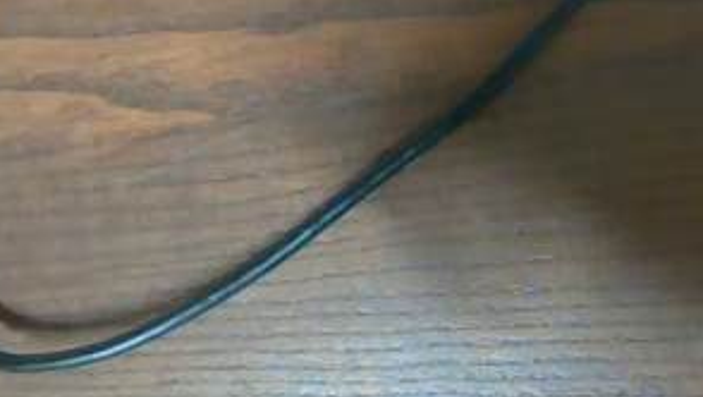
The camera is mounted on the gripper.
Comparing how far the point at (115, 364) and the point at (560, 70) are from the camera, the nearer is the point at (560, 70).
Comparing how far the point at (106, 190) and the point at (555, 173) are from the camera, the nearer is the point at (555, 173).
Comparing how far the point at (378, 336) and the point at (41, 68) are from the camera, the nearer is the point at (378, 336).
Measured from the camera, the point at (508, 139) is 7 inches away.
